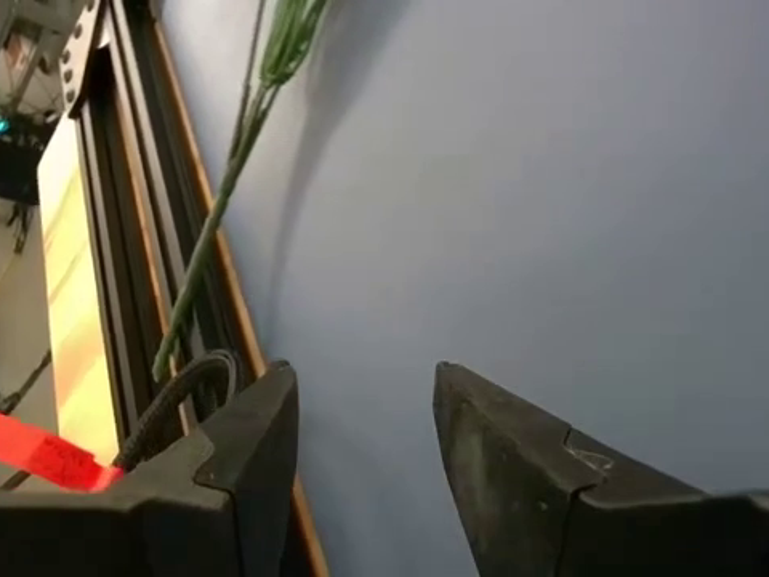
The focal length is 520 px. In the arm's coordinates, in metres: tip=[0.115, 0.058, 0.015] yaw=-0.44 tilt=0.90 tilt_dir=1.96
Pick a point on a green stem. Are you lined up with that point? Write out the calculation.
Green stem: pixel (223, 202)
Going straight down, the gripper lands at: (454, 386)
Offset right in the image ≈ -0.078 m
Offset up in the image ≈ 0.067 m
Image right, in the arm's axes = (cos(yaw), sin(yaw)) = (cos(-0.44), sin(-0.44)) = (0.905, -0.426)
Image up, in the arm's axes = (-sin(yaw), cos(yaw)) = (0.426, 0.905)
Move = offset right × image right + offset up × image up = -0.078 × (0.905, -0.426) + 0.067 × (0.426, 0.905) = (-0.042, 0.094) m
Target = tip + move = (0.115, 0.058) + (-0.042, 0.094) = (0.073, 0.152) m
Length of the move = √((-0.042)² + 0.094²) = 0.103 m
Lined up (within 0.02 m)? 0.103 ≥ 0.02, so no
